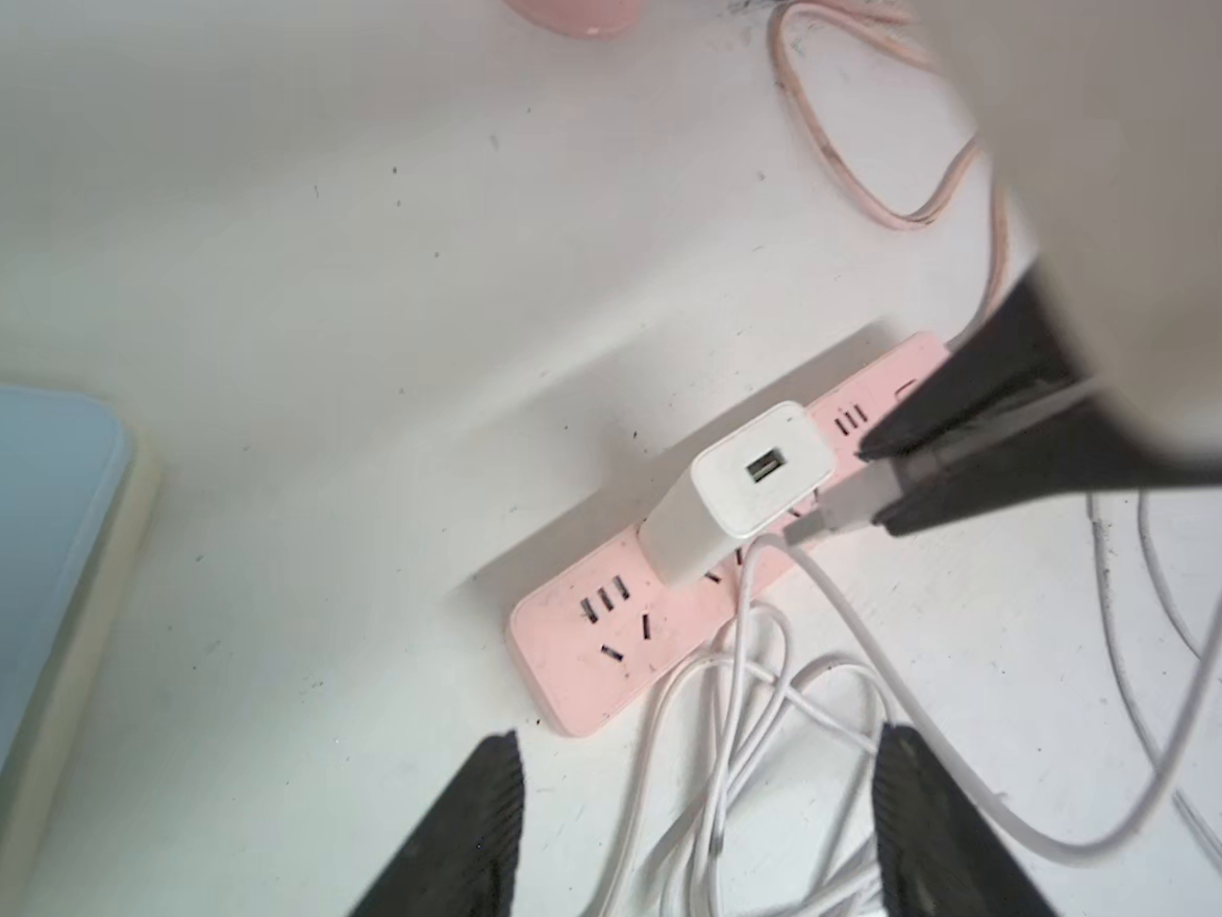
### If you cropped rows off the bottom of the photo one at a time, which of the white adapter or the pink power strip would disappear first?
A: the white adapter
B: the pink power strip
B

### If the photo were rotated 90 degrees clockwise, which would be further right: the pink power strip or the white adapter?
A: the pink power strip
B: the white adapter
B

